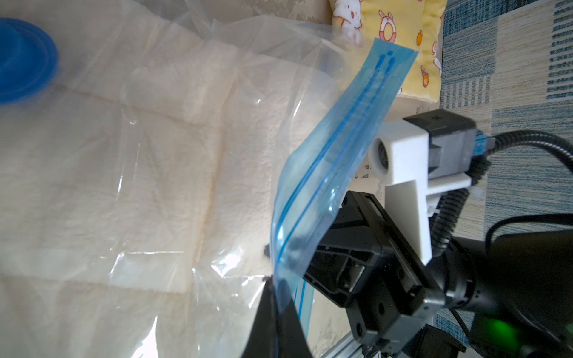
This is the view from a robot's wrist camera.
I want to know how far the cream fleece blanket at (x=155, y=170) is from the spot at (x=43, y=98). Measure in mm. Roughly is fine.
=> That's roughly 88 mm.
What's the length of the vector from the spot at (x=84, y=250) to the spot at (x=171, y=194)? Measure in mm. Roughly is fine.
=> That's roughly 78 mm.
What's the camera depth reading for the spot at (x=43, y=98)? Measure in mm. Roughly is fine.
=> About 150 mm from the camera.
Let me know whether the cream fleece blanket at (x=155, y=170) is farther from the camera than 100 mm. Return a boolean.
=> True
